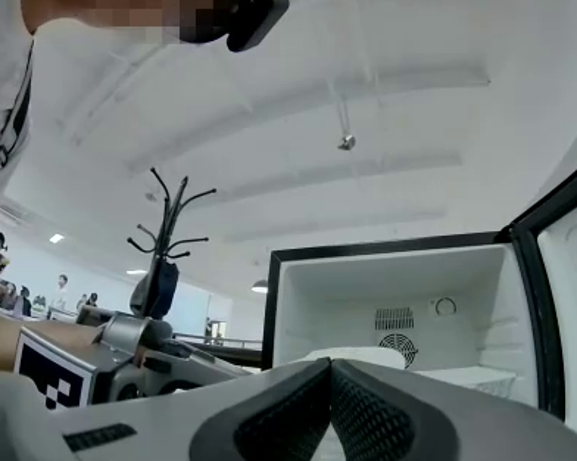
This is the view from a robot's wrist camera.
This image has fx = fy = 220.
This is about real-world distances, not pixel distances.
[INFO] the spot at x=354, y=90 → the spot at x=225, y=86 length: 1.77 m
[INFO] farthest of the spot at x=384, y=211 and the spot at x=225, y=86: the spot at x=384, y=211
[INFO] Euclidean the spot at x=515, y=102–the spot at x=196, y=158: 5.46 m
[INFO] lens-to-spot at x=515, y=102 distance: 1.99 m
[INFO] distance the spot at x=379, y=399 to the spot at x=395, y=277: 0.41 m
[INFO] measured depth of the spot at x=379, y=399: 0.06 m
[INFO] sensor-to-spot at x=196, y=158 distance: 4.16 m
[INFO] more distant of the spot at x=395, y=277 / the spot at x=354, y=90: the spot at x=354, y=90
